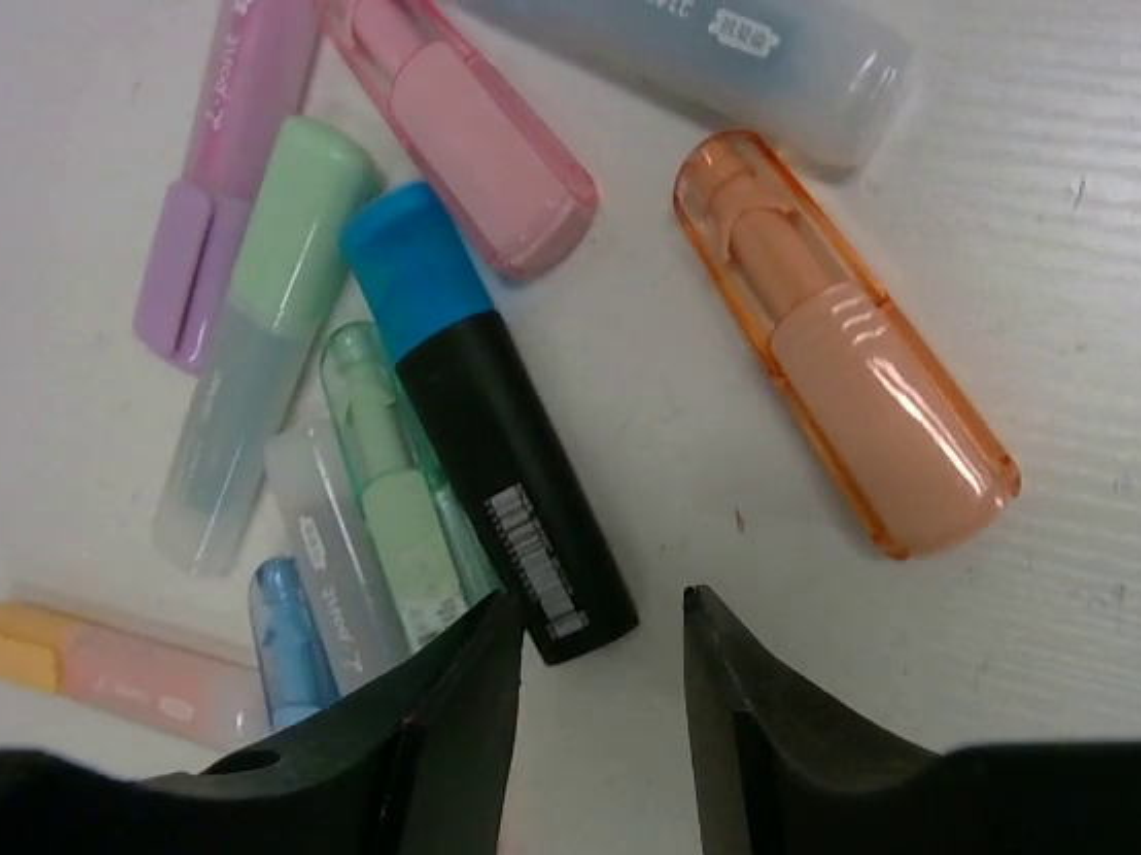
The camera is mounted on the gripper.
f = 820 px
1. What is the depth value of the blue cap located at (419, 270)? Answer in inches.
6.6
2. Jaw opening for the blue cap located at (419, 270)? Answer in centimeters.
2.3
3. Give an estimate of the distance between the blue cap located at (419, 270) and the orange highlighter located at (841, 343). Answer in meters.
0.087
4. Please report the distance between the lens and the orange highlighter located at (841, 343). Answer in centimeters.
13.9
